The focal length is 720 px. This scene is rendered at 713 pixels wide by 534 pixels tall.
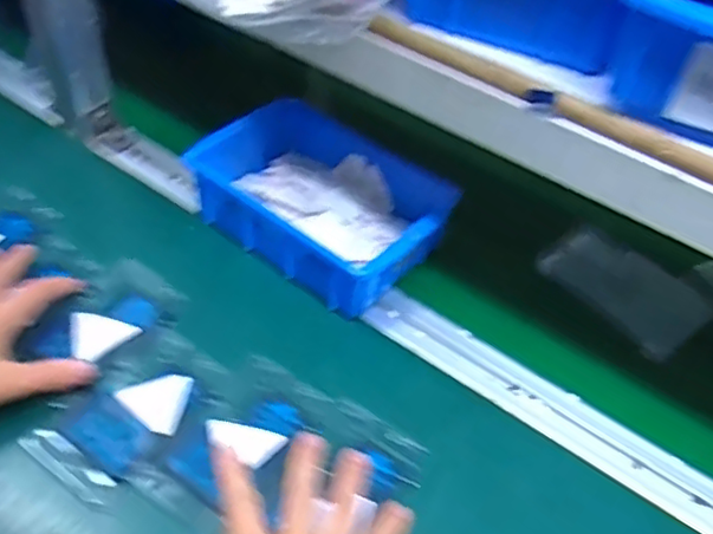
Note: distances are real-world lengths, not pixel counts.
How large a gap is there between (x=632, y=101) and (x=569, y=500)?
26.6 centimetres

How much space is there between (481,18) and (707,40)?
12.4 cm

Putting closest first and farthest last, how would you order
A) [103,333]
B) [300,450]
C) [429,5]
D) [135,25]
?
1. [429,5]
2. [300,450]
3. [103,333]
4. [135,25]

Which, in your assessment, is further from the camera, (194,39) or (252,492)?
(194,39)

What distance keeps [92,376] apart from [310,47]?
0.904 ft

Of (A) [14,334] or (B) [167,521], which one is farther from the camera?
(A) [14,334]

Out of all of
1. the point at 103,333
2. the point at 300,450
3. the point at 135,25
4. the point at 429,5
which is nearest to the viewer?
the point at 429,5

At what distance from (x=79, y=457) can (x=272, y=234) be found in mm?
218

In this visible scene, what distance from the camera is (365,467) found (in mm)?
475

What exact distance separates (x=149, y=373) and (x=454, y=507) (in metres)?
0.234

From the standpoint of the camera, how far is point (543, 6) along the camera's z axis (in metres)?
0.392

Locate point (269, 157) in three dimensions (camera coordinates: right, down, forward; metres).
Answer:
(-0.080, -0.100, 0.658)

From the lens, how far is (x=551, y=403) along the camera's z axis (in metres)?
0.538

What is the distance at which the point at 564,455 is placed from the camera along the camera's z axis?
515mm

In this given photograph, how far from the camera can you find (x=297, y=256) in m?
0.571

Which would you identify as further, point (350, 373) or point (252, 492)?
point (350, 373)

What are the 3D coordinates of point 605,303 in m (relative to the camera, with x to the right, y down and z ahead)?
(0.204, 0.029, 0.598)

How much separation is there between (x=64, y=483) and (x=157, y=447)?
6.2 centimetres

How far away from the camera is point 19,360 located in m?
0.499

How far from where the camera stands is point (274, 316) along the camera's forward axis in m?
0.588

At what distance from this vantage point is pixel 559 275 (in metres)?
0.614

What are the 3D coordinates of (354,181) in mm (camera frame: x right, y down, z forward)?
(-2, -76, 643)

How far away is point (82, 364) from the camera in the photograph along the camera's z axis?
0.509 metres
